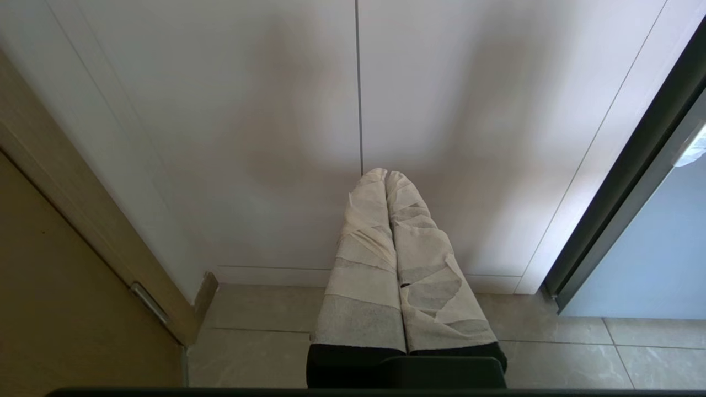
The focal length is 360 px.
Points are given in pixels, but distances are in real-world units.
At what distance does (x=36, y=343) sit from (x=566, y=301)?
117.3 cm

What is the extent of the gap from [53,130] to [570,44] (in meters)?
0.831

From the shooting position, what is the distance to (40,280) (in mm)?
539

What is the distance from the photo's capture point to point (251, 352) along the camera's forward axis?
1.023 m

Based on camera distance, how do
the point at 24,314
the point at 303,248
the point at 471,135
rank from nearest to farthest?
the point at 24,314 → the point at 471,135 → the point at 303,248

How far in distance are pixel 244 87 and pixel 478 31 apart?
1.365 feet

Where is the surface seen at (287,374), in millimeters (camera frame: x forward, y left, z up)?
(970, 181, -463)

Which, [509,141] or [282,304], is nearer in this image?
[509,141]

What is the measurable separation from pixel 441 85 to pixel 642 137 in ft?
1.389

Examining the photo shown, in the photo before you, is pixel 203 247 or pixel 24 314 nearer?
pixel 24 314

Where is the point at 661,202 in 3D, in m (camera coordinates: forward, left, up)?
(0.700, -0.605, 0.003)

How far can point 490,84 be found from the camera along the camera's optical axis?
0.628 m

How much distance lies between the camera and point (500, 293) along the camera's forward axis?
1.122 m

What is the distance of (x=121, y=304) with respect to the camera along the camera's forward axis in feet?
2.417

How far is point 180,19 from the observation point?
22.73 inches

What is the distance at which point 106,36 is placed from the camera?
0.603 m

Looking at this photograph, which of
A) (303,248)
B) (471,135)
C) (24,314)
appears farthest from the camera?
(303,248)

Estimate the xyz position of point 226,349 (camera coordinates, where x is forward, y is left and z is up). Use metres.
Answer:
(1.037, 0.370, -0.425)

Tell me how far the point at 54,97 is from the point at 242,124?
0.298m

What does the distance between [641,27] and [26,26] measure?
0.933 metres

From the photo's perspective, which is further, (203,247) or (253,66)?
(203,247)

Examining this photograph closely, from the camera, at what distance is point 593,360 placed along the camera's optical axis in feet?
3.140

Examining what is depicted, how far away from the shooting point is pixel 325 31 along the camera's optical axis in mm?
580
